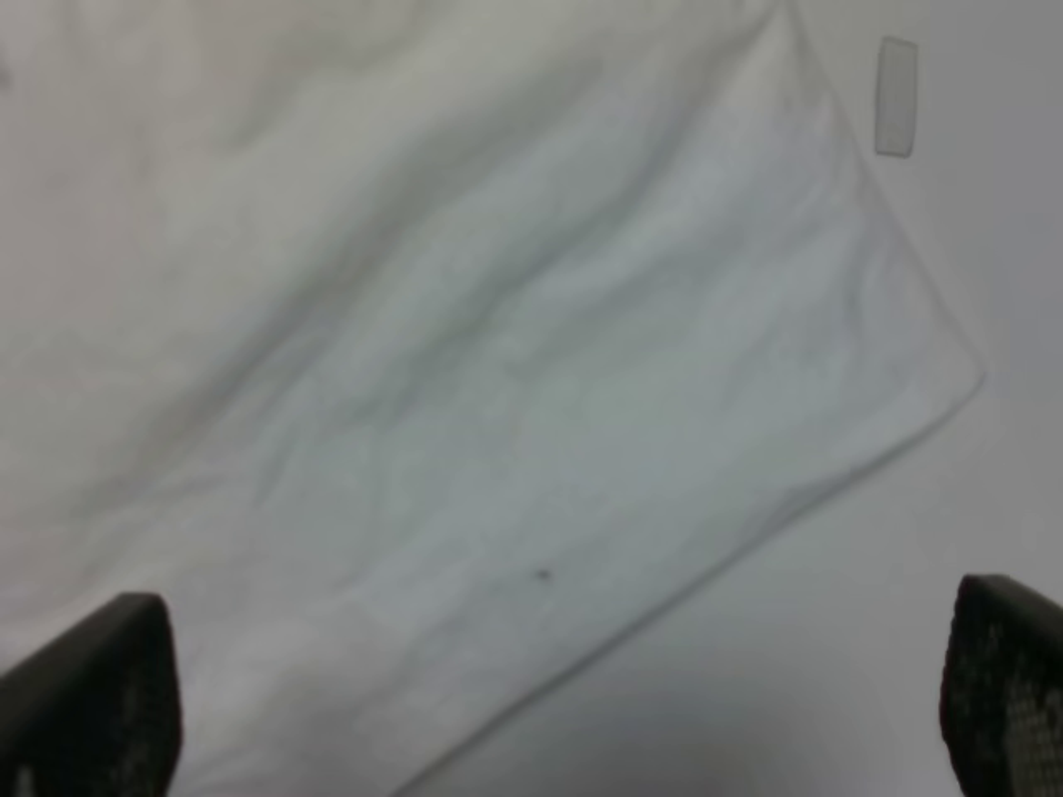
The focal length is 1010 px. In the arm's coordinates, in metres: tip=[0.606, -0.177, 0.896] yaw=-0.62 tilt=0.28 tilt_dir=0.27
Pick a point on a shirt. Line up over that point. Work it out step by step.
Shirt: pixel (467, 367)
Spot straight below the gripper: (425, 412)
Offset right in the picture ≈ 0.012 m
Offset up in the picture ≈ 0.011 m
Picture right, in the arm's axes = (cos(yaw), sin(yaw)) = (cos(-0.62), sin(-0.62)) = (0.814, -0.581)
Picture up, in the arm's axes = (-sin(yaw), cos(yaw)) = (0.581, 0.814)
Move = offset right · picture right + offset up · picture up = 0.012 · (0.814, -0.581) + 0.011 · (0.581, 0.814) = (0.016, 0.002) m
New position = tip + move = (0.606, -0.177) + (0.016, 0.002) = (0.622, -0.175) m
Length of the move = √(0.016² + 0.002²) = 0.016 m
Already lined up (within 0.02 m)? 0.016 < 0.02, so yes
